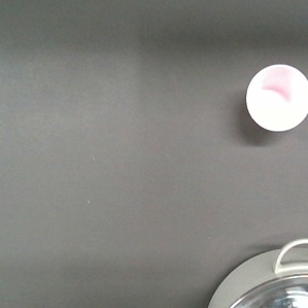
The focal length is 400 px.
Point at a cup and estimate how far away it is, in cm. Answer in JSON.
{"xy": [277, 97], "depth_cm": 51.9}
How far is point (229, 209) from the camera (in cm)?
56.3
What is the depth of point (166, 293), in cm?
57.8
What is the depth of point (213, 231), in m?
0.567
